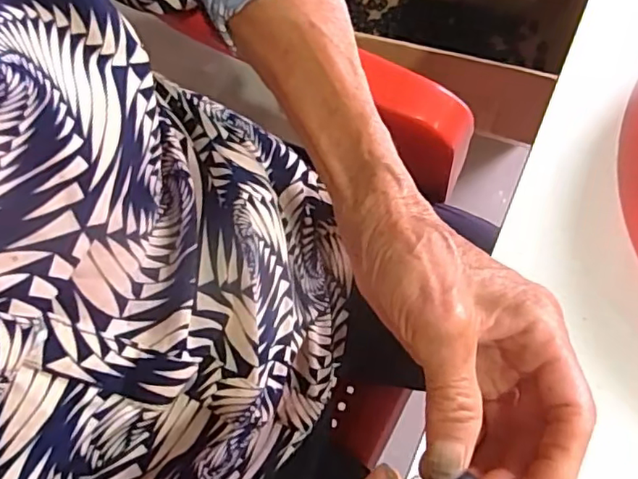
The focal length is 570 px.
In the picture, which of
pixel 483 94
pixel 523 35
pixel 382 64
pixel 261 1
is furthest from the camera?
pixel 523 35

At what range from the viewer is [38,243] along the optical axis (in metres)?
0.236

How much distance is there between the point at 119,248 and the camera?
0.901 ft

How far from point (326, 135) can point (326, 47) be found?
0.049 meters

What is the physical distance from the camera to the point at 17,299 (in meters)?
0.229

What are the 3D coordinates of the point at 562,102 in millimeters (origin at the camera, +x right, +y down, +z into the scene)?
(154, -87, 346)

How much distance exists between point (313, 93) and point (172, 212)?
96 mm

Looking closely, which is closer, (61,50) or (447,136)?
(61,50)

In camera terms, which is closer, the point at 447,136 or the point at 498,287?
the point at 498,287

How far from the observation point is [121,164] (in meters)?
0.260

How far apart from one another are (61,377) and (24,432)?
0.027 m

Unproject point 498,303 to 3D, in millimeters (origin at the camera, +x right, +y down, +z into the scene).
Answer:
(73, 26, 228)

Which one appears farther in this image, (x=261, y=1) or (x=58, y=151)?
(x=261, y=1)

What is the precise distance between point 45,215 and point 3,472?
0.119 m

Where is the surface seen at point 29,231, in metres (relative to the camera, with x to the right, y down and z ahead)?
(-0.111, -0.004, 0.232)

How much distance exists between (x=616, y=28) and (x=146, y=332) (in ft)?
1.113

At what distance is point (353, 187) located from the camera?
266 millimetres

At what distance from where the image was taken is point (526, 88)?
645mm

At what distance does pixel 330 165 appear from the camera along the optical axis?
27.9 centimetres

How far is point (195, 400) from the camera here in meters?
0.312

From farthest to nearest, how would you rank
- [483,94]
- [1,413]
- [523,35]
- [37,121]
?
[523,35] → [483,94] → [1,413] → [37,121]

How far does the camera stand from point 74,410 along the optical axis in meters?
0.279

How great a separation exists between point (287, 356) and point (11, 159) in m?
0.202
